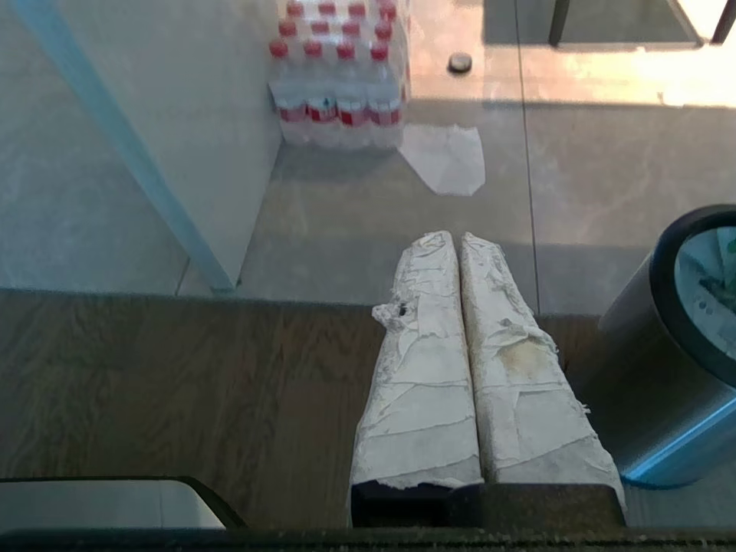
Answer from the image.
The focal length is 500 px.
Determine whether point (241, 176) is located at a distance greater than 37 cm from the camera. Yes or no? Yes.
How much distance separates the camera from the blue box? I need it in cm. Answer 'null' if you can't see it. null
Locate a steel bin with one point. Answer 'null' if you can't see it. (686, 415)
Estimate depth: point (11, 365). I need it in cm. 86.0
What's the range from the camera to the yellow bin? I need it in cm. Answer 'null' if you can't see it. null
